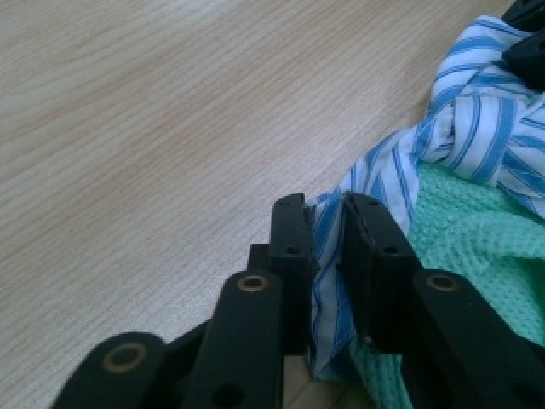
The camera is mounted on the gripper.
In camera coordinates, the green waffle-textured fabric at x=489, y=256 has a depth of 8.7 cm.
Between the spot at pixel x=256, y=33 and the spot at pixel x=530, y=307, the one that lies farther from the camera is the spot at pixel x=256, y=33.
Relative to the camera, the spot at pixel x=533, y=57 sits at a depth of 10.2 cm.
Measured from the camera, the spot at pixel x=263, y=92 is 13.0 cm away.
